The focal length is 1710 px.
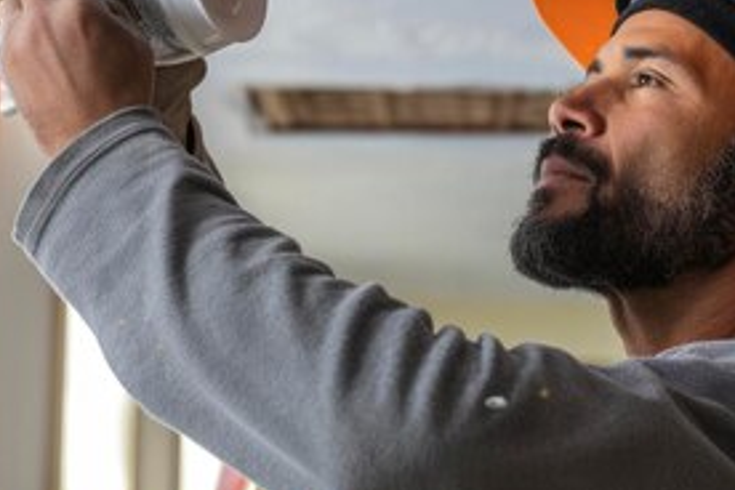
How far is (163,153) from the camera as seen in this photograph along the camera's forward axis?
927mm

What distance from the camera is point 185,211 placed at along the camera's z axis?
892 millimetres

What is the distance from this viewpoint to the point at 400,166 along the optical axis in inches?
236

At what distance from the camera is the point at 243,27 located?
1.25m

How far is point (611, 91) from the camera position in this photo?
1.27 metres

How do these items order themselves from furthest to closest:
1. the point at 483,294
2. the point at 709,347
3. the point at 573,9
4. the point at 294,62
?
the point at 483,294, the point at 294,62, the point at 573,9, the point at 709,347

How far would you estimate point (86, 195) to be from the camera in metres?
0.92

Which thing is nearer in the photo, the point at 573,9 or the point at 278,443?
the point at 278,443

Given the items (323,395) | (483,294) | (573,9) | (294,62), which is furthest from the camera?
(483,294)

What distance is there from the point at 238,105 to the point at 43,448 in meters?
1.17

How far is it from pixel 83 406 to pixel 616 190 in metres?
4.79

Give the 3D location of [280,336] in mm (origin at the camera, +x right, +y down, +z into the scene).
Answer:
(-42, 45, 845)

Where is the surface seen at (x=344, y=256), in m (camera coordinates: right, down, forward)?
(-0.11, 0.06, 8.41)

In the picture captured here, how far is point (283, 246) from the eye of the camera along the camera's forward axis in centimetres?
89

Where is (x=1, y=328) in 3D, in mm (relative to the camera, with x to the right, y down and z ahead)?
(-911, 208, 4305)

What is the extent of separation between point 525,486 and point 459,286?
8.68m

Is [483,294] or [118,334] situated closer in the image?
[118,334]

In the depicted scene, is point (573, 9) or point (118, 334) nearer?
point (118, 334)

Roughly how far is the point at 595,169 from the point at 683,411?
38 cm

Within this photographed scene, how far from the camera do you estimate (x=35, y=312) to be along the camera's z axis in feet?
15.5

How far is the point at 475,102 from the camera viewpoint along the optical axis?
5.28m

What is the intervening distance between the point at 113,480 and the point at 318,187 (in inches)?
52.2

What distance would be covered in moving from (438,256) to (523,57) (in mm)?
3868
